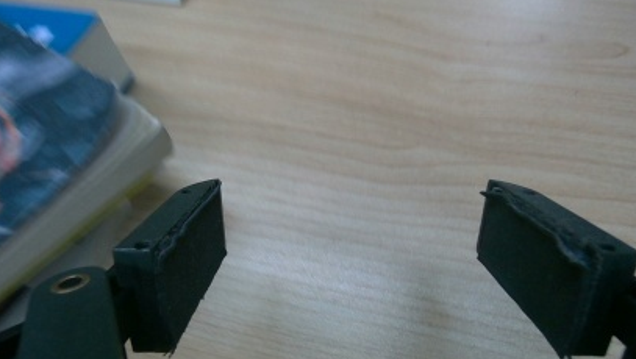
The spot at pixel 635,152 lies at roughly 150 millimetres from the camera.
The spot at pixel 577,161 lies at roughly 149 millimetres from the camera.
The spot at pixel 114,147 lies at roughly 102 millimetres from the camera.
The spot at pixel 572,130 lies at roughly 158 millimetres from the camera.
The spot at pixel 355,114 lies at roughly 168 millimetres from the camera.
The spot at pixel 302,194 lies at roughly 148 millimetres from the camera.
